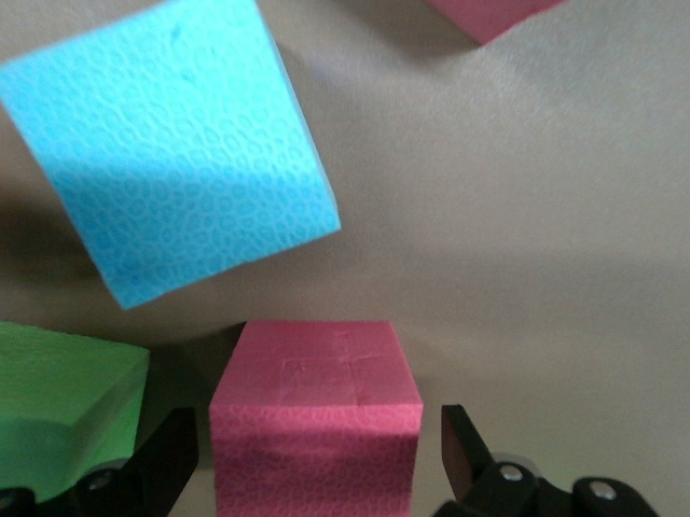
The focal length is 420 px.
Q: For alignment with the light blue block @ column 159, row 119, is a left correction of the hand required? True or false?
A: true
